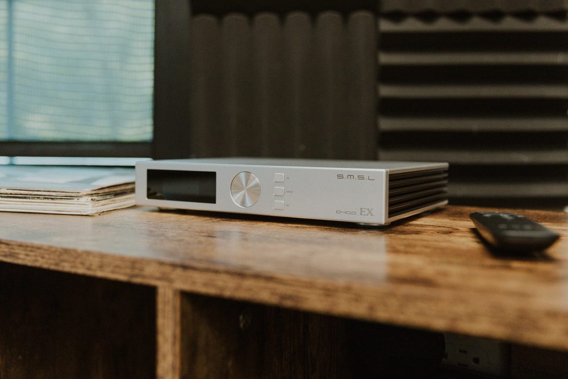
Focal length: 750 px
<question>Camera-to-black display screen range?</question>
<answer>27.5 inches</answer>
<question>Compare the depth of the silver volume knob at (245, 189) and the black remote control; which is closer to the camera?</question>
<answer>the black remote control</answer>
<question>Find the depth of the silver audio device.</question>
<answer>25.1 inches</answer>
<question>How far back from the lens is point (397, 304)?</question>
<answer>18.1 inches</answer>
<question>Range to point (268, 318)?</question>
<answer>23.2 inches</answer>
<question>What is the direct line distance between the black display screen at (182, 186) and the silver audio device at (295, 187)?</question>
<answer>4.8 inches</answer>
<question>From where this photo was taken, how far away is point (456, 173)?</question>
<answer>36.6 inches</answer>
